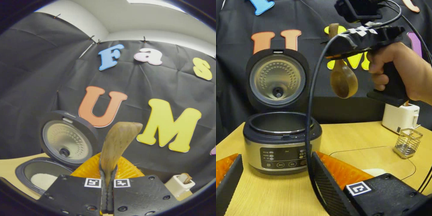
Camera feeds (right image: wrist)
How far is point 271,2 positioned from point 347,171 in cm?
103.4

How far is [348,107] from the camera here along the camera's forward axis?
78.0cm

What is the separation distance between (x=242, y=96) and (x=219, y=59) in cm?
31.9

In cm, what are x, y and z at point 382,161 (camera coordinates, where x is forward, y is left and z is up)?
(40.9, -21.4, -20.2)

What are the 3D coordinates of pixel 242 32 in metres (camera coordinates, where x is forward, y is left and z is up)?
(0.632, 0.470, 0.546)

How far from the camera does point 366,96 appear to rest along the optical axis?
2.474 feet

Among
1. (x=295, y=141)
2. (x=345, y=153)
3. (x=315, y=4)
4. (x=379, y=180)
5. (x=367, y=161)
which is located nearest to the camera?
(x=379, y=180)

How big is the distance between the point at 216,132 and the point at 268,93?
0.601 m

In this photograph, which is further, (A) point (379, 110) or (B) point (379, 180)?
(A) point (379, 110)

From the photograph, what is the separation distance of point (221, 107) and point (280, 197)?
74.6 centimetres

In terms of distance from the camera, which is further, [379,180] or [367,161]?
[367,161]

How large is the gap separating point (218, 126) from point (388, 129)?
102.2 cm

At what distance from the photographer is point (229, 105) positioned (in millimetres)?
722

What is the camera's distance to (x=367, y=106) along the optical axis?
0.784 metres

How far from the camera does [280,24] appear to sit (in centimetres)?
65.9

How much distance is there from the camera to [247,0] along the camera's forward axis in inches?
23.32

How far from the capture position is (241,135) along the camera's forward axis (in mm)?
534

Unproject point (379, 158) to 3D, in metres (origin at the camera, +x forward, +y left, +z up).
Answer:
(0.434, -0.210, -0.195)

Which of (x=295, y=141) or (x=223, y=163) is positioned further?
(x=295, y=141)

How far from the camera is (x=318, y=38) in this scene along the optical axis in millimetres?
679

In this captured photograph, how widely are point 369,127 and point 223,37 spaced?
1083 mm

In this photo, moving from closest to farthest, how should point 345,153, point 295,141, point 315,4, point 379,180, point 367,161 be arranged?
1. point 379,180
2. point 295,141
3. point 367,161
4. point 345,153
5. point 315,4

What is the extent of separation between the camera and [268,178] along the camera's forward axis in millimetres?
305
